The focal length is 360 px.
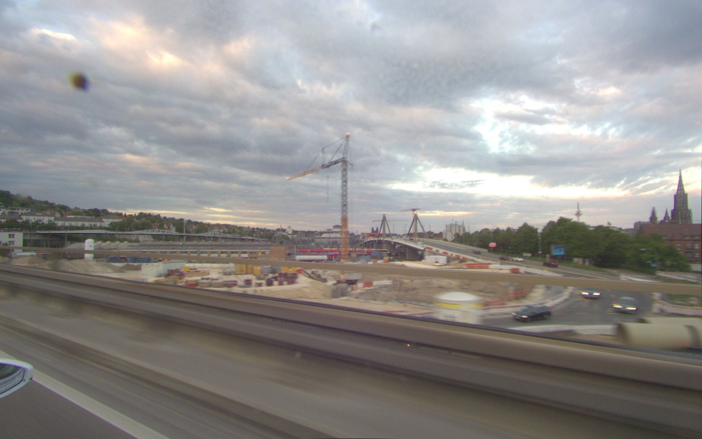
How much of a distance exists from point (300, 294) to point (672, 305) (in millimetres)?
52156

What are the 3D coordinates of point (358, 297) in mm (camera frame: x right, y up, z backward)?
(1133, -11921, -62241)

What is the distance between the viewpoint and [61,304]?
6.10 meters

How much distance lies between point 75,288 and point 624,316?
54541 mm

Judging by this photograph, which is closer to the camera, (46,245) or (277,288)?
(46,245)

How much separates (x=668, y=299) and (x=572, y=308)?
58.5ft

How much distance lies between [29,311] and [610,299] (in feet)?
213

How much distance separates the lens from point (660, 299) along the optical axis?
4721 cm

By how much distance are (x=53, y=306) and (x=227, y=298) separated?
55.8 meters

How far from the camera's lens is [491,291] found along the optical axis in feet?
261

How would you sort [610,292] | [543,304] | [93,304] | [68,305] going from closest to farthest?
1. [93,304]
2. [68,305]
3. [543,304]
4. [610,292]

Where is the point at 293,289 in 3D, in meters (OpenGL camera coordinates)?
(-10.27, -10.77, -63.42)

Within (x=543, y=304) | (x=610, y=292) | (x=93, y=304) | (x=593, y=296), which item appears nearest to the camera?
(x=93, y=304)

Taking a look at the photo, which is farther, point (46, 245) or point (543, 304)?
point (543, 304)

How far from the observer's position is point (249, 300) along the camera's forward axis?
190ft

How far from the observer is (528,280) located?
2883 inches

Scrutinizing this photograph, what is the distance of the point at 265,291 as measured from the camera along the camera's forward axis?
60956mm

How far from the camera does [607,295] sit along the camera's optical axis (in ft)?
185

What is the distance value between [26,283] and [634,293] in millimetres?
72317

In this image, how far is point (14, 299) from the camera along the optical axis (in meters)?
6.79

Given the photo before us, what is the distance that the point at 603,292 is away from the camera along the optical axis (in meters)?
58.8

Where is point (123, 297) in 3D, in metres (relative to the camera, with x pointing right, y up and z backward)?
(-2.95, -0.89, -4.63)

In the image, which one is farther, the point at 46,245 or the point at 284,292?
the point at 284,292
